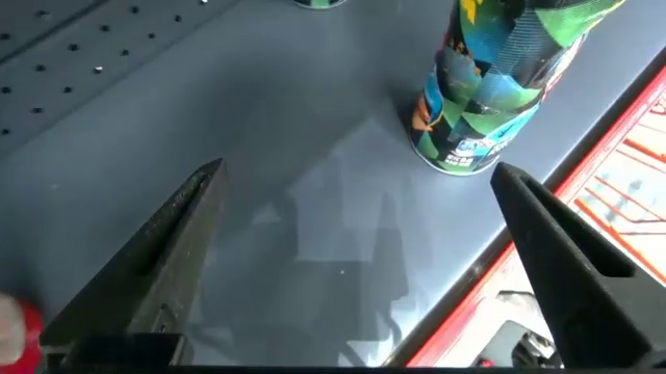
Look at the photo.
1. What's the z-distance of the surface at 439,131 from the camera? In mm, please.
192 mm
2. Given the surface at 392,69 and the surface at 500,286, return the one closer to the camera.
The surface at 500,286
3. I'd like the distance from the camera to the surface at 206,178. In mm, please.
109 mm
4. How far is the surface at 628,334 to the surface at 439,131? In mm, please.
139 mm
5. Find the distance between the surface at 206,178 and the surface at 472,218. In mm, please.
169 mm
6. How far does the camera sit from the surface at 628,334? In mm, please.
67 mm
